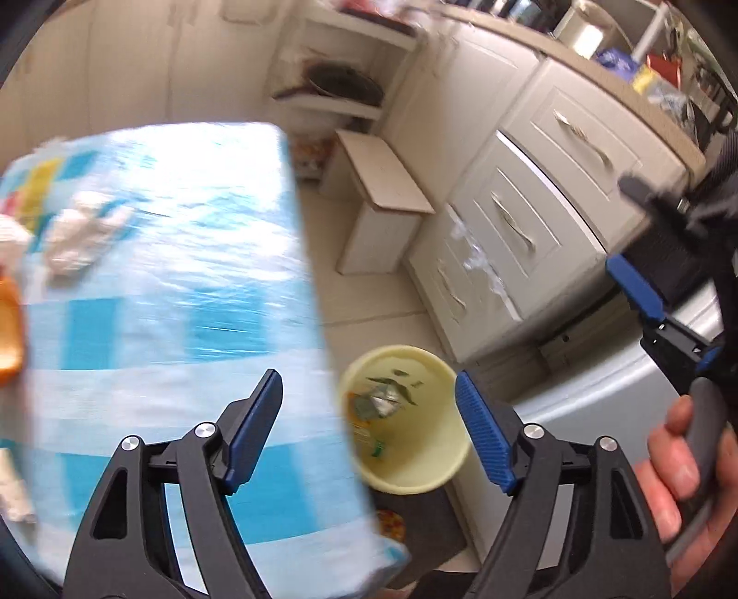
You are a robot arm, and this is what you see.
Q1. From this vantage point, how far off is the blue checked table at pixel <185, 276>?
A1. 177 millimetres

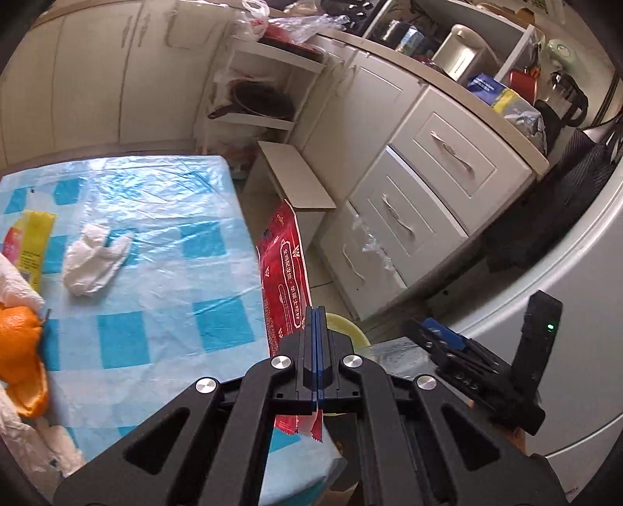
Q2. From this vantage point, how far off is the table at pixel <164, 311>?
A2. 206 millimetres

